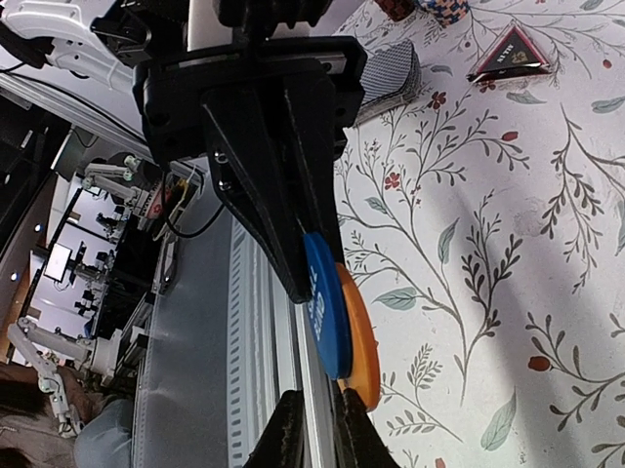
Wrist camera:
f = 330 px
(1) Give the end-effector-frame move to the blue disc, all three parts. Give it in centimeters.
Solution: Relative to the gripper's fingertips, the blue disc is positioned 0.3 centimeters right, 2.7 centimeters up and 1.0 centimeters forward.
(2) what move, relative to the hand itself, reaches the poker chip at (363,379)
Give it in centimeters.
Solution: To bring the fingertips to the poker chip at (363,379), the gripper must move 1.2 centimeters right, 1.7 centimeters up and 0.5 centimeters back.
